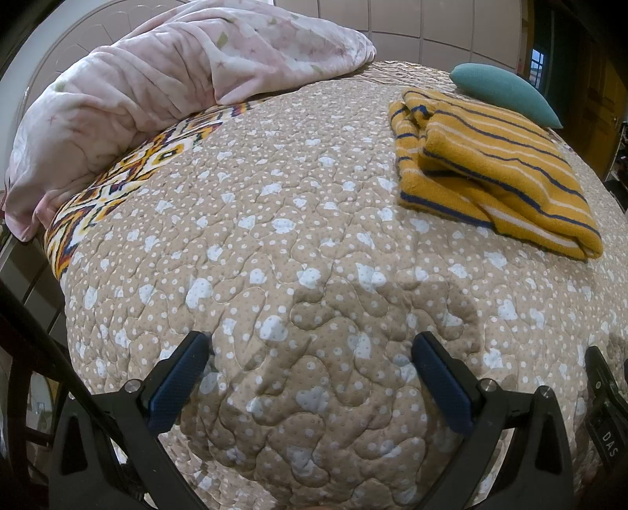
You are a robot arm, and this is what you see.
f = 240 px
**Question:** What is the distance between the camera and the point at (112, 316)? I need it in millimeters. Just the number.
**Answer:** 109

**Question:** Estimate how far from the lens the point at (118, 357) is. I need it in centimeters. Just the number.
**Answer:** 9.7

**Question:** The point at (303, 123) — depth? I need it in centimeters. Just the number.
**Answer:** 26.5

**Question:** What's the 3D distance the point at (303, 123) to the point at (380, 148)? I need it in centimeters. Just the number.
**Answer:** 10.8

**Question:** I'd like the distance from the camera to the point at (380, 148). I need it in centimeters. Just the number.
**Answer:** 21.9

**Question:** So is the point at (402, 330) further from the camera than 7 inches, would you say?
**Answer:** nope

